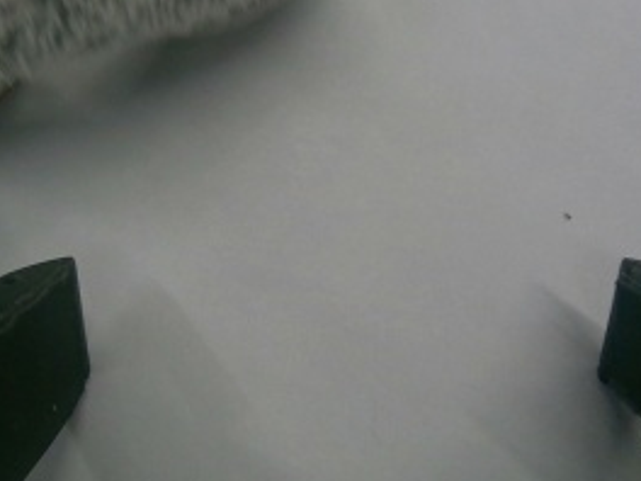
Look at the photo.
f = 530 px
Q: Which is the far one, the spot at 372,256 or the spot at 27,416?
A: the spot at 372,256
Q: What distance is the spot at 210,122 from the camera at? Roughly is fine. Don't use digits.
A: twelve centimetres
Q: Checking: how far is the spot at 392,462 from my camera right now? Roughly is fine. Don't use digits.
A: nine centimetres
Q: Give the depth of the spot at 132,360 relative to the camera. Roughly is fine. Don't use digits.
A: ten centimetres
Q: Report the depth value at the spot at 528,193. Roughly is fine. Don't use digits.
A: twelve centimetres
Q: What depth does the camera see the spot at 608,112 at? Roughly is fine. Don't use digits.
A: thirteen centimetres
